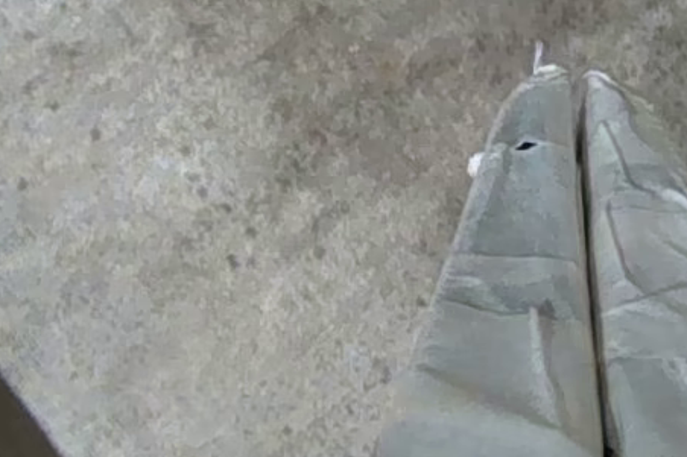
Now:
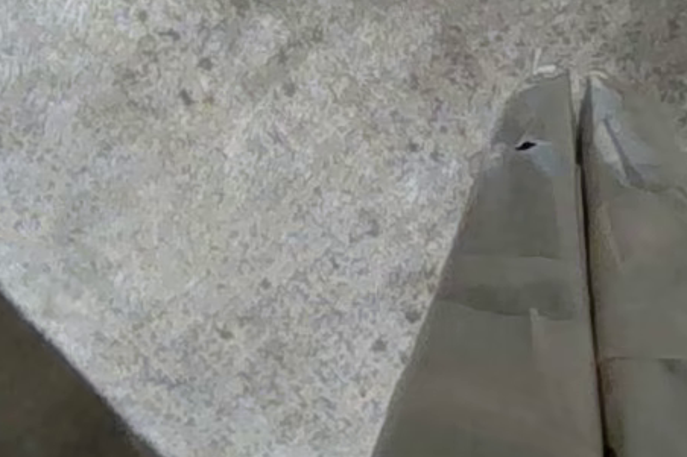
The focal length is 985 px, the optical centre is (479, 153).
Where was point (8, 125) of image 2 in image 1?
[78, 285]
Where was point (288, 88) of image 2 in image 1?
[318, 252]
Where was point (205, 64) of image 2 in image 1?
[251, 232]
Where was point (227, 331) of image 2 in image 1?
out of view
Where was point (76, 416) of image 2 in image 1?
out of view
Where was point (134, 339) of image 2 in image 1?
out of view
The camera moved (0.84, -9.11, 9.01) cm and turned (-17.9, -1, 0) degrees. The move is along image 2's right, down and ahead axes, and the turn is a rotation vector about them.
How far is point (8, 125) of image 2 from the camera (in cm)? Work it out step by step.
Match in image 1: (78, 285)
Lens distortion: small
Without the rotation = (78, 285) rotated by (17.9, 1, 0) degrees = (95, -25)
Shift in y = -25 − 125 = -150 px
Pixels from centre = -25 − 153 = -178 px
Depth = (focal length × move down − pixels from centre × move ahead) / shift = (985 × (-9.11) − (-178) × 9.01) / (-150) = (-8973.35 − (-1603.78)) / (-150) = -7369.57 / (-150) = 49.1 cm
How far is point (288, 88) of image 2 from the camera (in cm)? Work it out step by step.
Match in image 1: (318, 252)
Lens distortion: small
Without the rotation = (318, 252) rotated by (17.9, 1, 0) degrees = (333, -59)
Shift in y = -59 − 88 = -147 px
Pixels from centre = -59 − 153 = -212 px
Depth = (focal length × move down − pixels from centre × move ahead) / shift = (985 × (-9.11) − (-212) × 9.01) / (-147) = (-8973.35 − (-1910.12)) / (-147) = -7063.23 / (-147) = 48.0 cm
